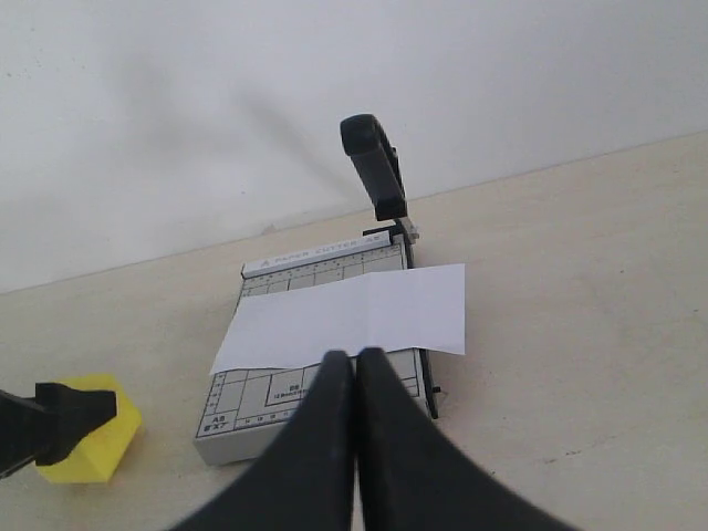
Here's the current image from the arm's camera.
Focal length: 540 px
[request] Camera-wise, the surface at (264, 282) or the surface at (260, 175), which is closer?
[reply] surface at (264, 282)
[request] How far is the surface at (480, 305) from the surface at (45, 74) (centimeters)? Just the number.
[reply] 53.6
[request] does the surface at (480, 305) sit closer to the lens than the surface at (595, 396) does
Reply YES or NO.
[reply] NO
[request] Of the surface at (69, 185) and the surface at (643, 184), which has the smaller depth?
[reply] surface at (643, 184)
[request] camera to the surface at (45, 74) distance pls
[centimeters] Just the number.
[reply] 61.8
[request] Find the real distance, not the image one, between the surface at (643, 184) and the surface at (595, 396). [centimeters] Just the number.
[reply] 29.2
